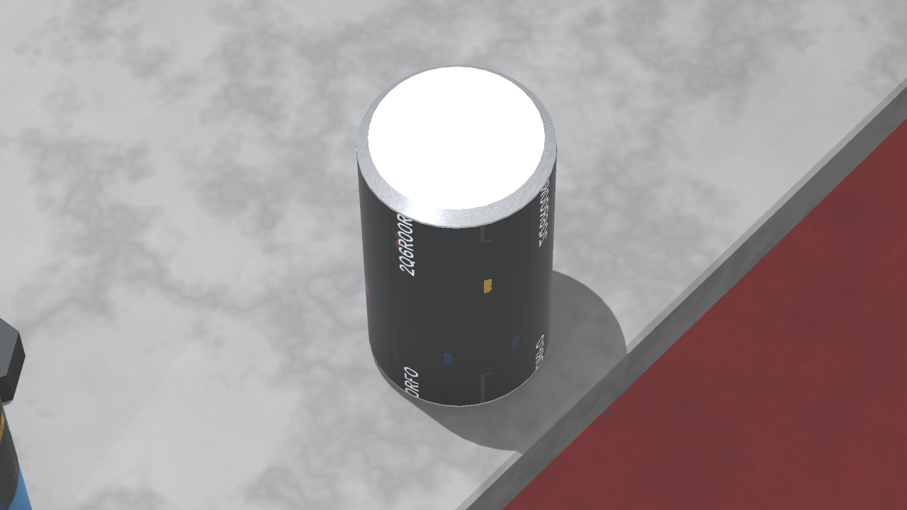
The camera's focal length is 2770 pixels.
1. How far away from the viewer does the spot at (567, 155) sit?
1053 millimetres.
2. What is the depth value of the can at (458, 232)?
895 millimetres.
3. What's the camera depth reading for the spot at (567, 478)?
1946 millimetres.
4. Estimate the camera's range to the spot at (176, 274).
1025 millimetres.
5. What's the 3D distance the can at (458, 232) to the spot at (650, 206)?
162 millimetres.
6. In this picture, how far from the camera is the spot at (13, 105)?
1069 millimetres.
7. What is the true 3D distance from the spot at (305, 223) to the spot at (567, 478)?
935 millimetres.
8. Depth of the spot at (305, 223) from the viewer?
1037 millimetres.
